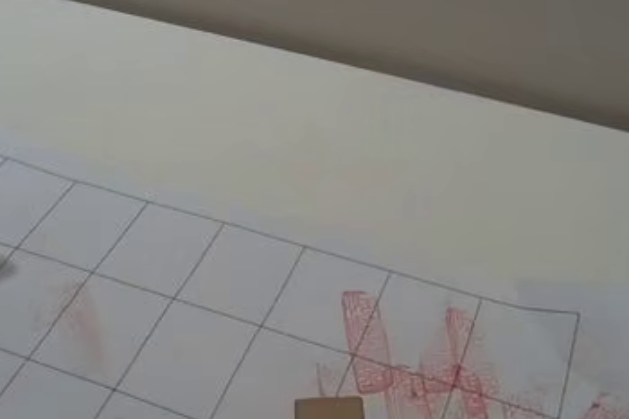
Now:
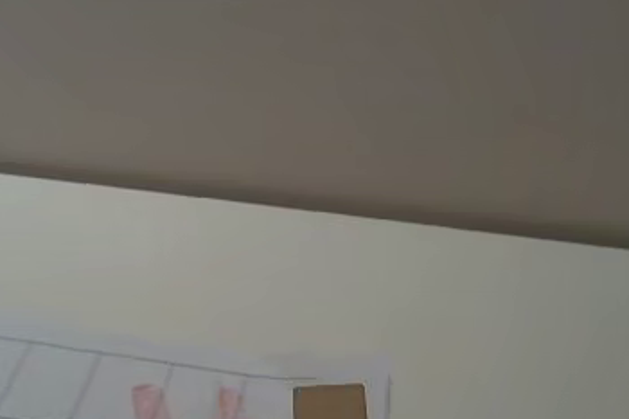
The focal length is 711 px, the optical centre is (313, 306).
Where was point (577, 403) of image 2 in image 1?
out of view
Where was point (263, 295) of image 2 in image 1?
[502, 208]
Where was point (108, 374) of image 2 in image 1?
[314, 272]
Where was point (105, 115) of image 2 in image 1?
out of view
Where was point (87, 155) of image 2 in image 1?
[292, 27]
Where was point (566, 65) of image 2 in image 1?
out of view
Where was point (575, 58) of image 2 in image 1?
out of view
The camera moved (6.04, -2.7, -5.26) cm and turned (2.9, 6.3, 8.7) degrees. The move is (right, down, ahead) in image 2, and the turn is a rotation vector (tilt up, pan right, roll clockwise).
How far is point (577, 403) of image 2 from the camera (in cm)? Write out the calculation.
Same point in image 1: out of view, so can't triangulate
Depth ≈ 29.6 cm
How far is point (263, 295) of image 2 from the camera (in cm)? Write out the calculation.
Same point in image 1: (502, 208)
Lens distortion: small
Without the rotation = (502, 208) rotated by (-2.9, -6.3, -8.7) degrees = (406, 225)
Disparity in x = 406 − 263 = 143 px
Pixels from centre = 406 − 313 = 93 px
Depth = (focal length × move right − pixels from centre × move ahead) / disparity = (711 × 6.04 − 93 × (-5.26)) / 143 = (4294.44 − (-489.18)) / 143 = 4783.62 / 143 = 33.5 cm
